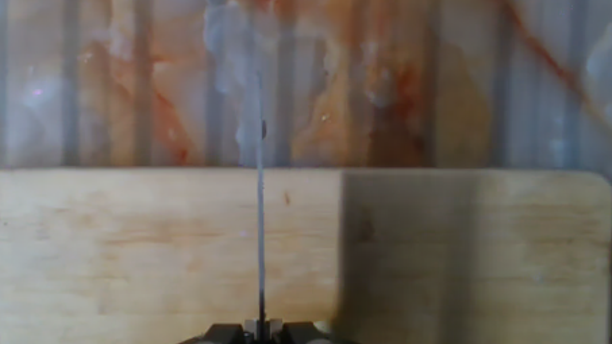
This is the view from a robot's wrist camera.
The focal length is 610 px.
sensor-to-spot at pixel 450,256 distance - 33.3 centimeters
sensor-to-spot at pixel 216,108 distance - 33.8 centimeters
sensor-to-spot at pixel 295,100 distance - 33.9 centimeters
sensor-to-spot at pixel 532,212 distance - 33.3 centimeters
sensor-to-spot at pixel 56,58 distance - 33.1 centimeters
